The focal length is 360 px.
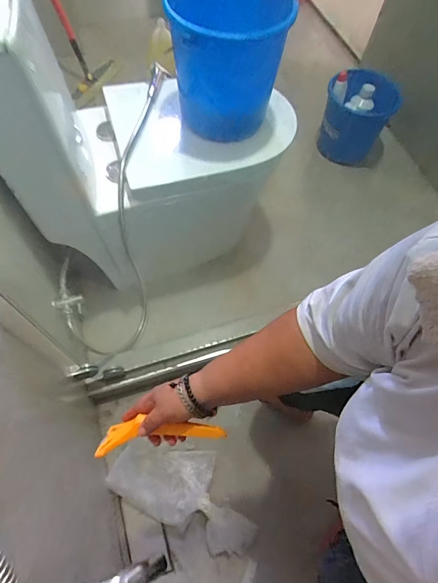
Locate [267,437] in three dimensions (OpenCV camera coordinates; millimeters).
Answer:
(131, 394, 975)

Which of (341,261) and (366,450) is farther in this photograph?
(341,261)

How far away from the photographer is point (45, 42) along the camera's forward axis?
2.449 ft

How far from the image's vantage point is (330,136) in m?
1.287

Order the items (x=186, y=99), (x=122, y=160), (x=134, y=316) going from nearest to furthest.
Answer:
(x=122, y=160)
(x=186, y=99)
(x=134, y=316)

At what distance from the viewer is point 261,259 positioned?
3.970 feet

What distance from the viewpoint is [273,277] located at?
125.5 cm

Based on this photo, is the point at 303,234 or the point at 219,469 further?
the point at 303,234

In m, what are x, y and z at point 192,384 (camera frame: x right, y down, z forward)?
(-0.032, 0.114, 0.445)

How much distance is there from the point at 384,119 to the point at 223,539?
4.605 feet

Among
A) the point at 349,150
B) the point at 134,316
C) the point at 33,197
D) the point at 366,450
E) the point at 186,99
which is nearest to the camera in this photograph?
the point at 366,450

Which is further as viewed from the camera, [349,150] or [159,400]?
[349,150]

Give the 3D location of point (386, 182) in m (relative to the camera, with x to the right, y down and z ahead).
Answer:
(0.627, -0.406, 1.352)

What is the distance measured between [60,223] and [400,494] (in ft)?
2.655

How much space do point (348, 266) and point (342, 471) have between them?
3.509 ft

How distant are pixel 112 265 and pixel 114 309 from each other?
19.3 centimetres

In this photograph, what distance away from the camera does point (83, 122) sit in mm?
981

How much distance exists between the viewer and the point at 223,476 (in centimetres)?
93.3

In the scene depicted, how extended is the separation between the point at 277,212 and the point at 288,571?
101.3cm

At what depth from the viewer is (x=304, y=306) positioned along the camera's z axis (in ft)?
1.353

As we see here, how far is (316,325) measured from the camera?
1.290 feet

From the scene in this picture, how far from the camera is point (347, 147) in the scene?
4.391ft

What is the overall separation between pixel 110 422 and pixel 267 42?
3.271 feet
